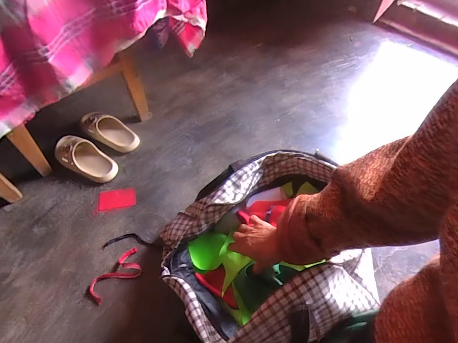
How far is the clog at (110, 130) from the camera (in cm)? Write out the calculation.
Edge pixels: (82, 116), (138, 146)
True size ≈ 20.5 cm
Size in pixels = √((138 − 82)² + (146 − 116)²) = 64 px
Focal length ≈ 280 px
Depth = focal length × true size / size in pixels = 280 × 20.5 / 64 = 89.7 cm
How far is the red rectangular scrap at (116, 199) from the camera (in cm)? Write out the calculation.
Edge pixels: (98, 202), (136, 196)
True size ≈ 10.9 cm
Size in pixels = √((136 − 98)² + (202 − 196)²) = 38 px
Depth = focal length × true size / size in pixels = 280 × 10.9 / 38 = 80.3 cm
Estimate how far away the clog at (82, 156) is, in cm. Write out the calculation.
Edge pixels: (56, 143), (117, 173)
True size ≈ 20.5 cm
Size in pixels = √((117 − 56)² + (173 − 143)²) = 68 px
Depth = focal length × true size / size in pixels = 280 × 20.5 / 68 = 84.4 cm
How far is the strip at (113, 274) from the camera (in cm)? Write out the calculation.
Edge pixels: (87, 291), (137, 250)
True size ≈ 15.7 cm
Size in pixels = √((137 − 87)² + (291 − 250)²) = 65 px
Depth = focal length × true size / size in pixels = 280 × 15.7 / 65 = 67.6 cm
